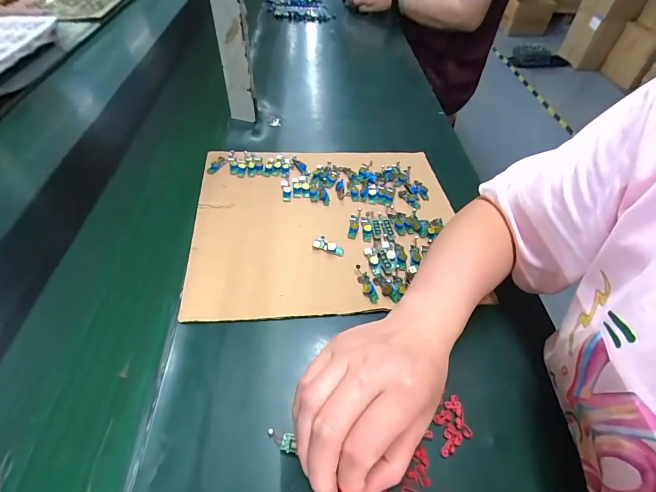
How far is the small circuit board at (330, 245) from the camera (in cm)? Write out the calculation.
Edges: (313, 242), (344, 252)
Physical size ~ 4.0 cm
Size in pixels = sqrt((344 - 313)**2 + (252 - 242)**2) = 33 px
Focal length ~ 350 px
Depth = focal length * physical size / size in pixels = 350 * 4.0 / 33 = 42.4 cm
